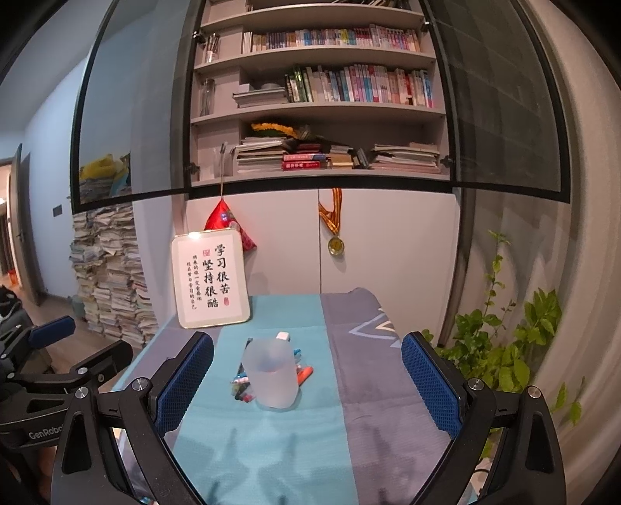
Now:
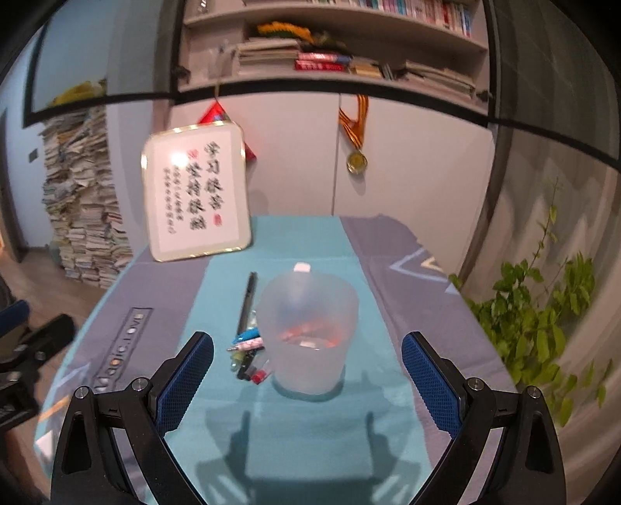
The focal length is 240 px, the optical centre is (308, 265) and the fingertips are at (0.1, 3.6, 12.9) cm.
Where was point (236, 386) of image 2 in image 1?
[233, 405]
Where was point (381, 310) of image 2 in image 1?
[334, 362]
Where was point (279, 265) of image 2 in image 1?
[269, 334]
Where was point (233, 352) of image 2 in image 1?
[233, 384]
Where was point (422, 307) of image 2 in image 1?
[367, 358]
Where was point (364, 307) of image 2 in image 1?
[322, 360]
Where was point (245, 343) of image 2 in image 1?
[240, 379]
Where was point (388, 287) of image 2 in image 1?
[343, 346]
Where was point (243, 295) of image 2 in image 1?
[242, 353]
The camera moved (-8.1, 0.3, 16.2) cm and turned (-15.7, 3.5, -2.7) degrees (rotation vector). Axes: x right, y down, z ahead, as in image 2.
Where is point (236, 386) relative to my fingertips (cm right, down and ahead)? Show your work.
In image 1: (233, 405)
Lens distortion: too large to triangulate
Estimated depth: about 20.7 cm
Right of the camera: about -7.1 cm
Down from the camera: about 11.9 cm
From the fingertips = (right, down, depth) - fingertips = (-7.1, 11.9, 20.7) - (0.1, 3.6, 12.9) = (-7.2, 8.3, 7.8) cm
Between the fingers? no
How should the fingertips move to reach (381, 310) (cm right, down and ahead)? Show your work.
In image 1: (334, 362)
Lens distortion: small
With the camera's turn undone = (334, 362) rotated by (15.7, -3.5, 2.7) degrees = (315, 292)
Parallax in x = 315 - 381 = -66 px
Pixels from centre = 315 - 308 = 7 px
Depth = (focal length * move right - pixels from centre * move ahead) / parallax = (240 * (-8.1) - 7 * 16.2) / (-66) = (-1944 - 113.4) / (-66) = -2057.4 / (-66) = 31.2 cm
Right of the camera: about 9.9 cm
Down from the camera: about 6.2 cm
From the fingertips = (right, down, depth) - fingertips = (9.9, 6.2, 31.2) - (0.1, 3.6, 12.9) = (9.8, 2.6, 18.3) cm
Between the fingers? no
